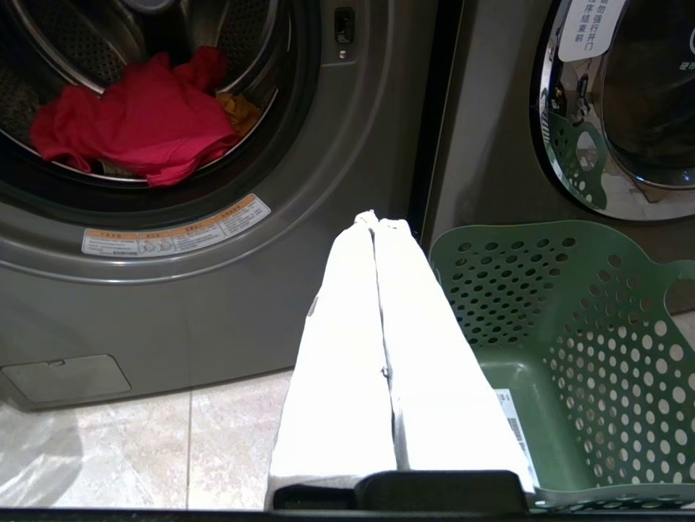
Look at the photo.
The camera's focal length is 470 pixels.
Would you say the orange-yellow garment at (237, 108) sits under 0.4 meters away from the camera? no
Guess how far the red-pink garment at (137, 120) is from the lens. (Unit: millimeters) 610 millimeters
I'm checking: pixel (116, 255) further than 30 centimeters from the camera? yes
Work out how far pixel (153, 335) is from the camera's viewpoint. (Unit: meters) 0.676 meters
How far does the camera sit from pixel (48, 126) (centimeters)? 59.4 centimeters
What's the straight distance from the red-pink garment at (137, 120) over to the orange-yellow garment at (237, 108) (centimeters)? 15.1 centimeters
